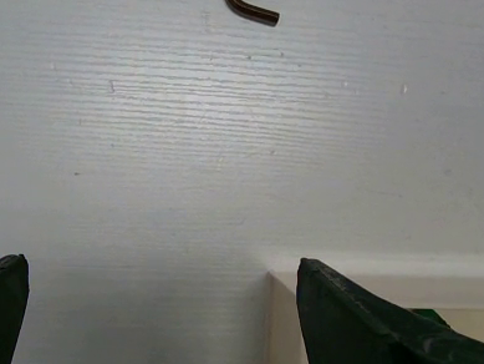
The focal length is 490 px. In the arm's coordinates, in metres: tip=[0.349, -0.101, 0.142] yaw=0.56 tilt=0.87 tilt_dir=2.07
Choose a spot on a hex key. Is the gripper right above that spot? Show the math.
Hex key: pixel (240, 6)
Going straight down, the gripper lands at: (153, 239)
Error right in the image ≈ 0.047 m
Error up in the image ≈ 0.130 m
Image right, in the arm's axes = (cos(yaw), sin(yaw)) = (cos(0.56), sin(0.56)) = (0.847, 0.531)
Image up, in the arm's axes = (-sin(yaw), cos(yaw)) = (-0.531, 0.847)
Move = error right × image right + error up × image up = 0.047 × (0.847, 0.531) + 0.130 × (-0.531, 0.847) = (-0.029, 0.135) m
Goal = tip + move = (0.349, -0.101) + (-0.029, 0.135) = (0.320, 0.034) m
Distance to move = √((-0.029)² + 0.135²) = 0.138 m
Lined up (within 0.02 m)? 0.138 ≥ 0.02, so no
